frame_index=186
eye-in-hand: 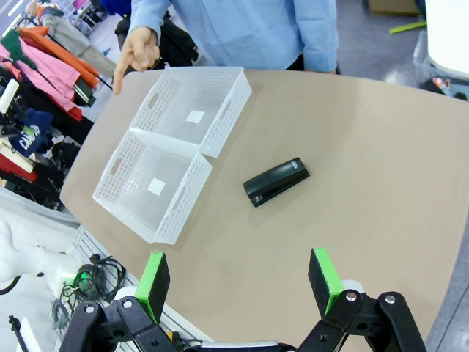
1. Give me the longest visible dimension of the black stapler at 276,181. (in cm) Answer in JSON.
{"value_cm": 11.3}
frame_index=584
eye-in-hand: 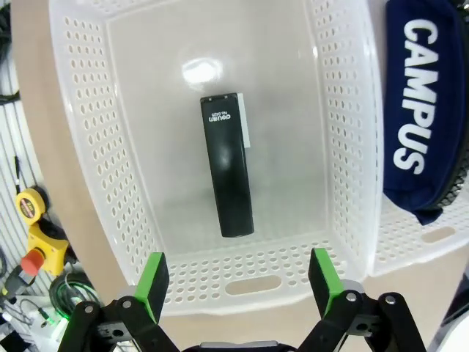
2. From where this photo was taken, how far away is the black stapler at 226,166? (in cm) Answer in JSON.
{"value_cm": 20.8}
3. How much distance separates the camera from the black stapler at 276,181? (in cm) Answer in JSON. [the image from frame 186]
{"value_cm": 45.7}
